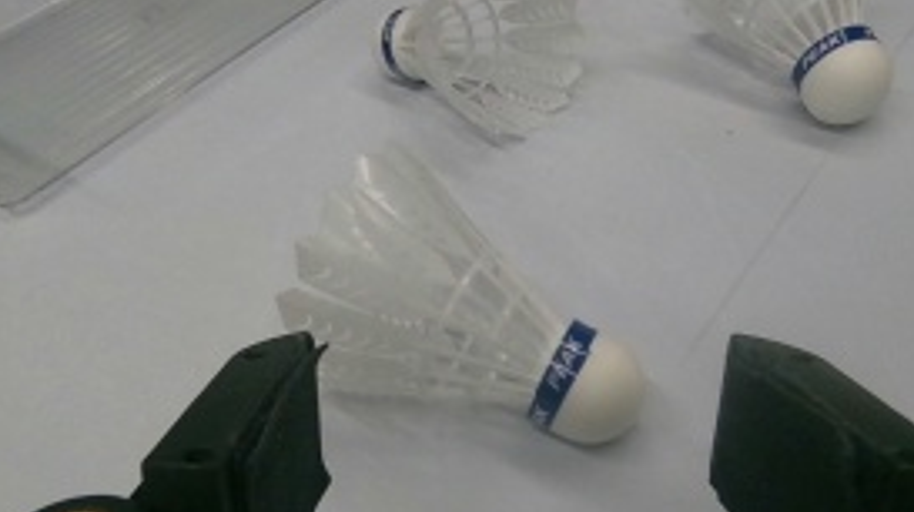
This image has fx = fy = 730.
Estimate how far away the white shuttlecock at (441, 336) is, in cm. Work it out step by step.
Physical span ≈ 6.7 cm
Edge pixels: (322, 228), (546, 430)
Span in the image = √((546 − 322)² + (430 − 228)²) = 302 px
Distance = focal length × physical span ÷ span in the image = 730 × 6.7 ÷ 302 = 16.2 cm
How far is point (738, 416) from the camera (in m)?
0.095
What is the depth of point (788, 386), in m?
0.085
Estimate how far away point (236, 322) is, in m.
0.219
